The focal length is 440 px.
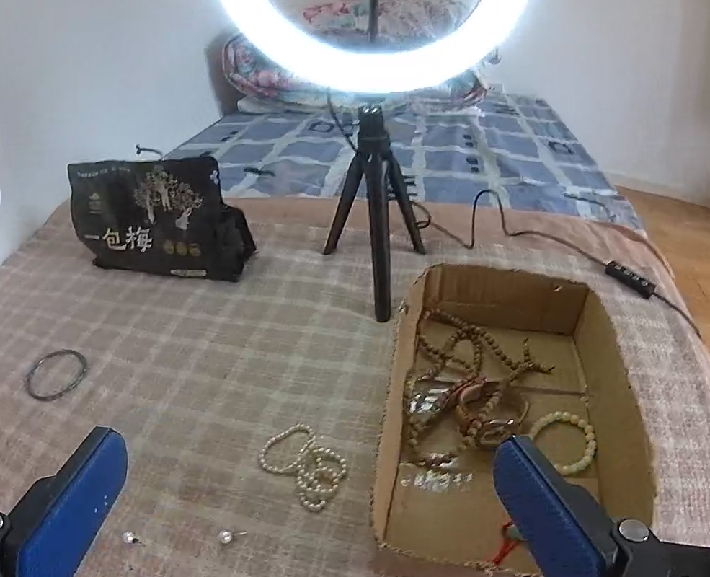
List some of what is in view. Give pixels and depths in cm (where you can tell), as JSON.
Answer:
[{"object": "tripod", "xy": [375, 205], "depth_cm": 42.0}, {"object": "dark bangle", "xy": [56, 375]}, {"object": "cardboard box", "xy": [617, 371], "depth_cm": 29.4}, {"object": "black snack bag", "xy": [152, 227], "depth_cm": 47.9}, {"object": "pearl strand", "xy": [307, 465]}, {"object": "pale bead bracelet", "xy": [566, 440]}]

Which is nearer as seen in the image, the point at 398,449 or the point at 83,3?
the point at 398,449

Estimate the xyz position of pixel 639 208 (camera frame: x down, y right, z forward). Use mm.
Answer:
(-303, 1081, 1405)

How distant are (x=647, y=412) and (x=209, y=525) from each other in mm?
363

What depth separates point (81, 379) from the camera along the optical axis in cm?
36.2

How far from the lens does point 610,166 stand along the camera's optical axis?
152.7 centimetres

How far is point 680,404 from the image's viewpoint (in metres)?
0.318

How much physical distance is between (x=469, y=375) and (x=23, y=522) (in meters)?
0.332

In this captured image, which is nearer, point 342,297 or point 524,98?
point 342,297

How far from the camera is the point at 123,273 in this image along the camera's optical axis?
512 mm

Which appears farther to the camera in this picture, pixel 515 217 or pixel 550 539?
pixel 515 217

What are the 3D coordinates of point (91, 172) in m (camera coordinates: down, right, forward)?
(-0.146, -0.317, 0.460)

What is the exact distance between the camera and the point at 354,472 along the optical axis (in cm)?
29.5

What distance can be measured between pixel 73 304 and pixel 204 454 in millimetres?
295

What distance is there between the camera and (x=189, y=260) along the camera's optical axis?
48.1 cm

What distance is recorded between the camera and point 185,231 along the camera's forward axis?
0.464 m

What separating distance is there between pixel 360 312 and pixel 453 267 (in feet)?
0.351

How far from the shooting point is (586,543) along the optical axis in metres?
0.064
